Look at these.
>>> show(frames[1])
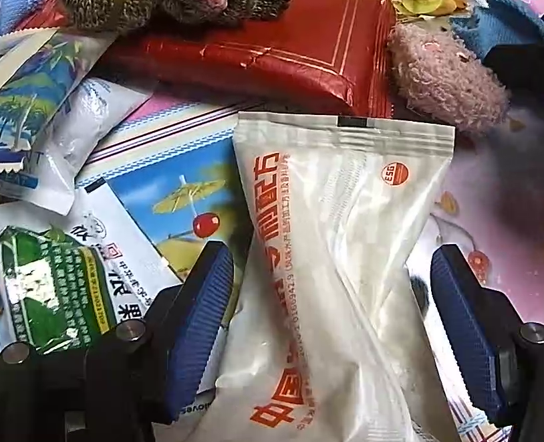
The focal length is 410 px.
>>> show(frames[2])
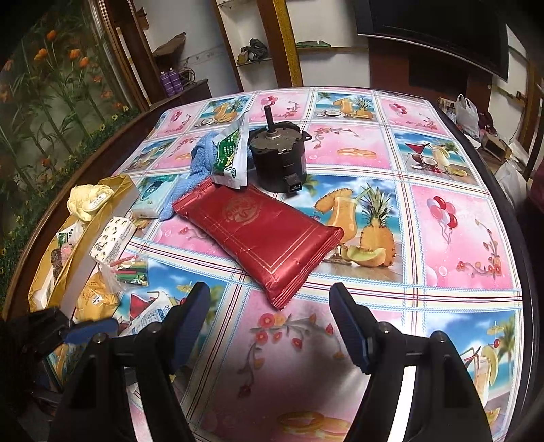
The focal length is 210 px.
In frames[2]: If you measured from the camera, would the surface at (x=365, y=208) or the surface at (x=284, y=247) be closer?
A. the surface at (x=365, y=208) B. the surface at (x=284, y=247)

B. the surface at (x=284, y=247)

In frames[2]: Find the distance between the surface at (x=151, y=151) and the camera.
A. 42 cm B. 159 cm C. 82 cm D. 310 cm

A. 42 cm

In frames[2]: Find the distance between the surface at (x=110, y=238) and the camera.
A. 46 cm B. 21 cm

B. 21 cm

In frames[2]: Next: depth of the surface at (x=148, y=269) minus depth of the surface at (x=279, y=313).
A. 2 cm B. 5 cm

B. 5 cm

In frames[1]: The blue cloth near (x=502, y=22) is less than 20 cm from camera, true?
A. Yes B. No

A. Yes

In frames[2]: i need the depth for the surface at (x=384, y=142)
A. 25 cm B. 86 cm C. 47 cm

A. 25 cm

